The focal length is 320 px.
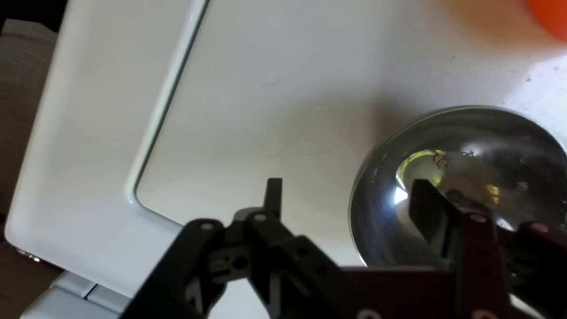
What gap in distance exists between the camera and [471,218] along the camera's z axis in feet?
0.396

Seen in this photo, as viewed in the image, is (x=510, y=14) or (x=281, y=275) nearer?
(x=281, y=275)

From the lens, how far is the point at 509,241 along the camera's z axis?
11.5 centimetres

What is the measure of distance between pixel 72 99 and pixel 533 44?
1.056 feet

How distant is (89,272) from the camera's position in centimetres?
29.2

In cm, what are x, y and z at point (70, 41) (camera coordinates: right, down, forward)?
(-15.1, -8.4, 22.8)

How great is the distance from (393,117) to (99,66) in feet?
0.701

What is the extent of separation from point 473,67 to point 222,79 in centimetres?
17.2

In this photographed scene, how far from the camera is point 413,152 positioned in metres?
0.204

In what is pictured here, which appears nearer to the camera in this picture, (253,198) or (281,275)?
(281,275)

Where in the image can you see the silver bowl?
(487, 129)

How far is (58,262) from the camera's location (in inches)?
11.39

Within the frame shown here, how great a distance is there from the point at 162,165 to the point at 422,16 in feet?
0.702

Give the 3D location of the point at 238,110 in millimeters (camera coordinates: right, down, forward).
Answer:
(-35, -37, 238)

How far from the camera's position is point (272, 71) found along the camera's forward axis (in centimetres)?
22.7

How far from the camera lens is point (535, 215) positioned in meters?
0.181

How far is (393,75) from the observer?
223 millimetres
